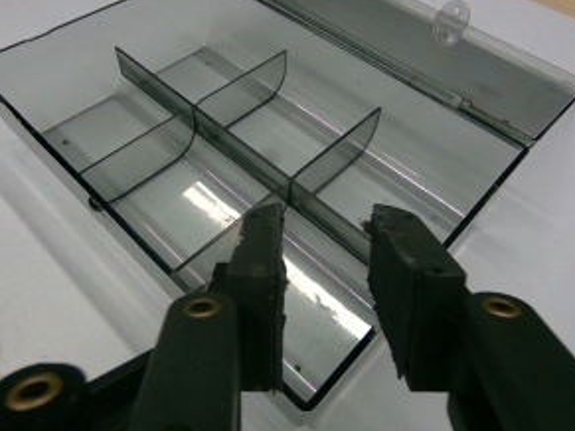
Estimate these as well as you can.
Pixel (127, 196) and pixel (502, 159): which one is nearer to the camera? Tell me briefly. Pixel (502, 159) sits closer.
Looking at this photo, what's the depth of pixel (348, 172), in cm? Round it. Tell me briefly. Around 20 cm.
Between pixel (562, 87) and pixel (127, 196), what's the distance, in cm? Round it. Tell me briefly. Roughly 24 cm.
Compare the depth of pixel (216, 224) and pixel (451, 12); which is closer to the camera? Tell me briefly. Closer: pixel (216, 224)
Please determine how far apart pixel (348, 172) and pixel (22, 358) are. (Unit: cm) Round it. Tell me briefly. approx 15 cm
Looking at this photo, would you say pixel (22, 358) is nearer to the camera than pixel (562, 87)? Yes
